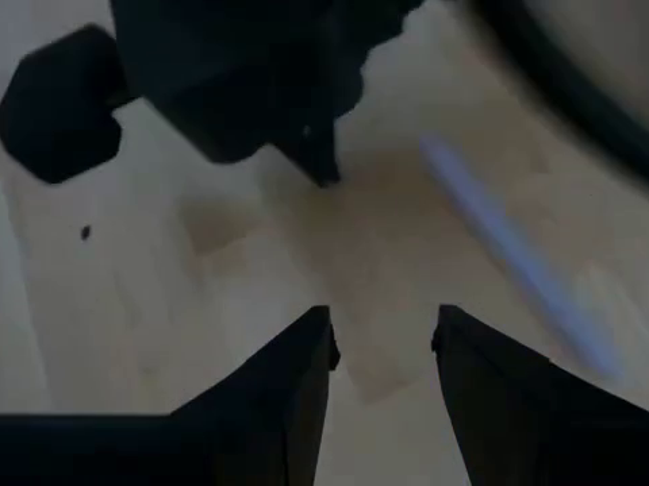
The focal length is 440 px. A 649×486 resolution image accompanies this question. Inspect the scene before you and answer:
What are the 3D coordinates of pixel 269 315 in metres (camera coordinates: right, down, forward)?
(-0.026, 0.034, 0.207)

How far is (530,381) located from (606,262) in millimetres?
170

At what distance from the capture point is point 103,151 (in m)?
0.157

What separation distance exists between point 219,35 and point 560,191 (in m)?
0.188

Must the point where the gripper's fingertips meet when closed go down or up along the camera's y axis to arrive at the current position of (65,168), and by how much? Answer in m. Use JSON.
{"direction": "up", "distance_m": 0.046}

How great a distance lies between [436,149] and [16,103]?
0.595ft

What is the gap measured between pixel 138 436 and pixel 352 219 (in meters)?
0.190

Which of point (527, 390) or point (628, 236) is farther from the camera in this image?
point (628, 236)

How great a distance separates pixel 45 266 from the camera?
0.227 metres

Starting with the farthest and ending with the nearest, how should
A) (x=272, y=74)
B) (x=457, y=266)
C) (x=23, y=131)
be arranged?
(x=457, y=266) → (x=23, y=131) → (x=272, y=74)

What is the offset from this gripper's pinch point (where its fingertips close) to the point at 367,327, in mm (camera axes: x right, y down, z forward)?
(6, 20, 93)

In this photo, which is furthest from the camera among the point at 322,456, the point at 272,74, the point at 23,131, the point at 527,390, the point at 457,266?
the point at 457,266

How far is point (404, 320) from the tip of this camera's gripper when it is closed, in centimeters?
9.7

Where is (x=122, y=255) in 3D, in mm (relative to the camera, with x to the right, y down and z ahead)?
(-102, 7, 225)

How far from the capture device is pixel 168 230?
22.8 centimetres

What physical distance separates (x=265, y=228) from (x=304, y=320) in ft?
0.434

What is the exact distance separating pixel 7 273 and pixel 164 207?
8.6 centimetres

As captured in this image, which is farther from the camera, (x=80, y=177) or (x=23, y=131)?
(x=80, y=177)

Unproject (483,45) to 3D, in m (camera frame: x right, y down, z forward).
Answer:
(0.093, -0.115, 0.251)

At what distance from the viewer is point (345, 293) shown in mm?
208

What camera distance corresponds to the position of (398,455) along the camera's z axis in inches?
7.15

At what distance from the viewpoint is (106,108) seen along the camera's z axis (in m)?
0.152

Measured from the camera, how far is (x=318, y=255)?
216 millimetres

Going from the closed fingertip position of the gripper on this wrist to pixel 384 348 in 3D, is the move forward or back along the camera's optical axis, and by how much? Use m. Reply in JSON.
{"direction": "forward", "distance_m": 0.089}

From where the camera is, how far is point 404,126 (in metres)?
0.237

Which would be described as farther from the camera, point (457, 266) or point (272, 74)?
point (457, 266)

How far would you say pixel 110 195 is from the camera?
0.782 ft
